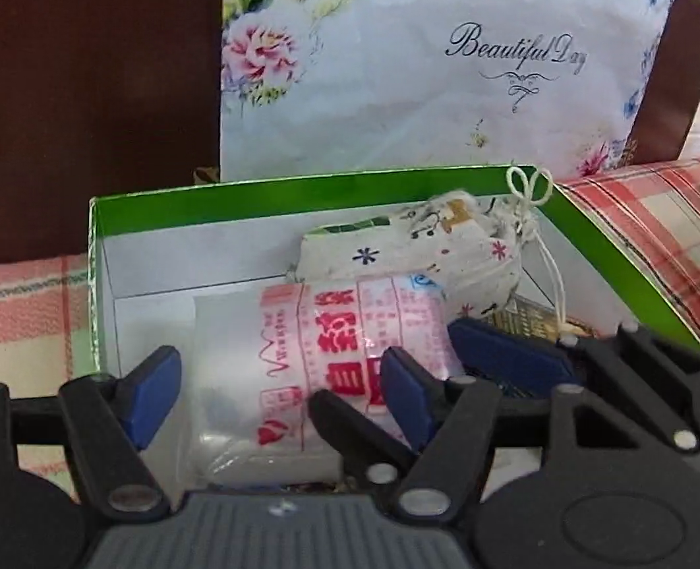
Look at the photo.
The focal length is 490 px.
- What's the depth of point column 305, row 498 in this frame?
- In this image, the depth of point column 305, row 498 is roughly 64 mm.
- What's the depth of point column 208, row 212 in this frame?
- In this image, the depth of point column 208, row 212 is roughly 231 mm.
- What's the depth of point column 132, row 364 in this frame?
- In this image, the depth of point column 132, row 364 is roughly 222 mm.
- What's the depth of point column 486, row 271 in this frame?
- In this image, the depth of point column 486, row 271 is roughly 222 mm.
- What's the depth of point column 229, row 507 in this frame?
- In this image, the depth of point column 229, row 507 is roughly 60 mm.
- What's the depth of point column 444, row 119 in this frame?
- In this image, the depth of point column 444, row 119 is roughly 341 mm.
